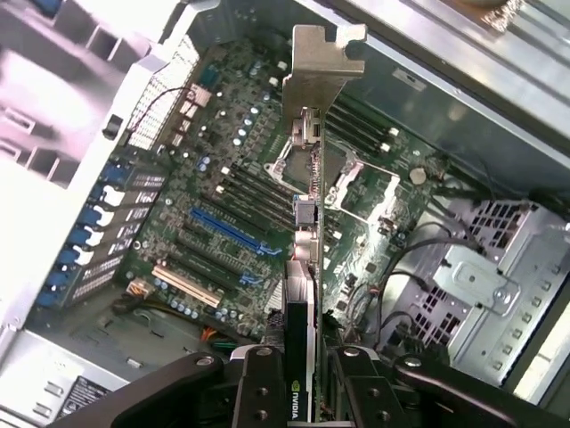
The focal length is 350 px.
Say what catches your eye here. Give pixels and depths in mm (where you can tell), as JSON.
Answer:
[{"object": "gpu", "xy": [307, 205]}, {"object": "motherboard", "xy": [205, 160], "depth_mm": 402}]

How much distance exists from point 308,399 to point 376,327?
0.322 metres

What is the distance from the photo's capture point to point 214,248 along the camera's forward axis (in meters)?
0.419

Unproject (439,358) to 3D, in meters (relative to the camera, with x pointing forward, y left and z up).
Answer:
(0.345, -0.154, -0.139)

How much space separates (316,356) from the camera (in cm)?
12.6

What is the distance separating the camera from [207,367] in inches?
3.74

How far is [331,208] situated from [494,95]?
0.202 m

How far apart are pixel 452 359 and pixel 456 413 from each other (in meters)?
0.314

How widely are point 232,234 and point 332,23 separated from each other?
0.241m

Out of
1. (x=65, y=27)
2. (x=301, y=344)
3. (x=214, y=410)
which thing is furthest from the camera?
(x=65, y=27)

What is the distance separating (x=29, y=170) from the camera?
0.385 metres

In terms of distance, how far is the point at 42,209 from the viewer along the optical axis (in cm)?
42.7

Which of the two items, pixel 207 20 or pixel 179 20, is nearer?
pixel 179 20

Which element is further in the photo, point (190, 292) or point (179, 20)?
point (190, 292)

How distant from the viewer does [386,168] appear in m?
0.417

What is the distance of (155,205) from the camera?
41.5cm

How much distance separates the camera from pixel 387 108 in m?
0.386

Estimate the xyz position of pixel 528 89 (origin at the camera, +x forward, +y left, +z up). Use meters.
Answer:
(0.435, -0.306, 0.161)
